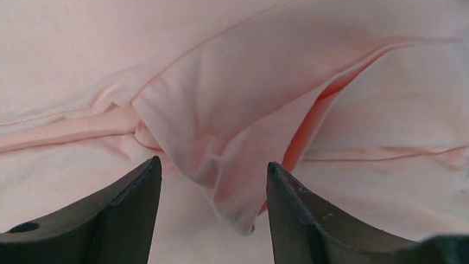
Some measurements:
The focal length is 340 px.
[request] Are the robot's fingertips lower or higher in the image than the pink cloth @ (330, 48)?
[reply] Lower.
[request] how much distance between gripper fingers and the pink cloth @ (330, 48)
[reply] 4.0in.
